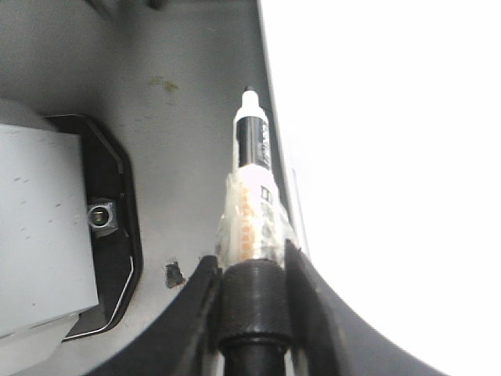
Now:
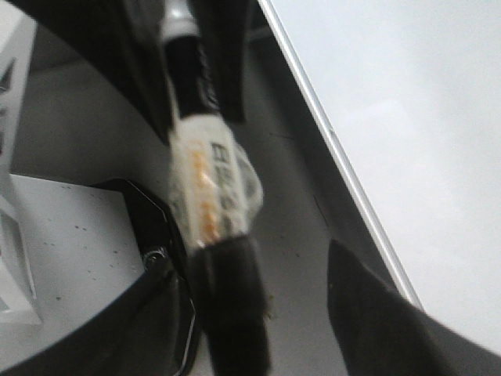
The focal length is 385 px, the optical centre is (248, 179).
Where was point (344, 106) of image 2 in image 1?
[317, 154]
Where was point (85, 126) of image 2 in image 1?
[52, 43]
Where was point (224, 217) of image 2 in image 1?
moved
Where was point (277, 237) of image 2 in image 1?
hidden
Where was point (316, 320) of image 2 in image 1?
hidden
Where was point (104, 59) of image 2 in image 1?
moved
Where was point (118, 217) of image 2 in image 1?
[68, 165]
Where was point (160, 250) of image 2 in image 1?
[108, 204]
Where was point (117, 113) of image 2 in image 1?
[91, 37]
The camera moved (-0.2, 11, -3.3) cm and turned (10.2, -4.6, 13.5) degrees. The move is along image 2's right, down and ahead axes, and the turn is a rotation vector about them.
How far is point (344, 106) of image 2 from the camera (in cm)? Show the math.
Same point in image 1: (317, 154)
Lens distortion: small
Corrected for the turn = (317, 154) rotated by (-10.2, 4.6, -13.5) degrees = (349, 203)
Disparity in y = 203 - 106 = 97 px
Pixels from centre = 203 - 179 = 24 px
Depth = (focal length × move down - pixels from centre × move ahead) / disparity = (385 × 11 - 24 × (-3.3)) / 97 = (4235 - (-79.2)) / 97 = 4314.2 / 97 = 44.5 cm
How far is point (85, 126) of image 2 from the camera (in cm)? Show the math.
Same point in image 1: (52, 43)
Lens distortion: small
Corrected for the turn = (52, 43) rotated by (-10.2, 4.6, -13.5) degrees = (79, 161)
Disparity in y = 161 - 126 = 35 px
Pixels from centre = 161 - 179 = -18 px
Depth = (focal length × move down - pixels from centre × move ahead) / disparity = (385 × 11 - (-18) × (-3.3)) / 35 = (4235 - 59.4) / 35 = 4175.6 / 35 = 119.3 cm
